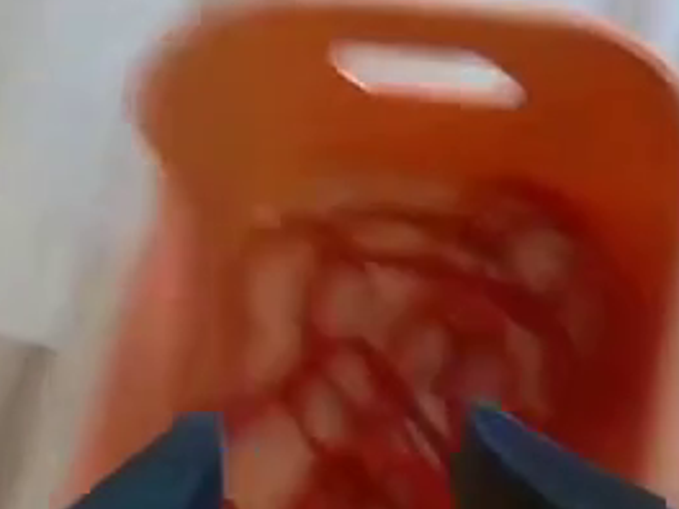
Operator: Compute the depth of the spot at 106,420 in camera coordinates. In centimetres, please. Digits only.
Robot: 16.4
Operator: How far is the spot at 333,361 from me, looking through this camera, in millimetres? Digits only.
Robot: 189
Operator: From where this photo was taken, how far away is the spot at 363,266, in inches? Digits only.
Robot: 7.7
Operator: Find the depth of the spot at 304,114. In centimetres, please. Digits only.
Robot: 18.1
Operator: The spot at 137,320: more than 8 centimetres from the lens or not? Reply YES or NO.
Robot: YES
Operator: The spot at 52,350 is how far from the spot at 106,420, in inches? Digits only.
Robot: 2.2
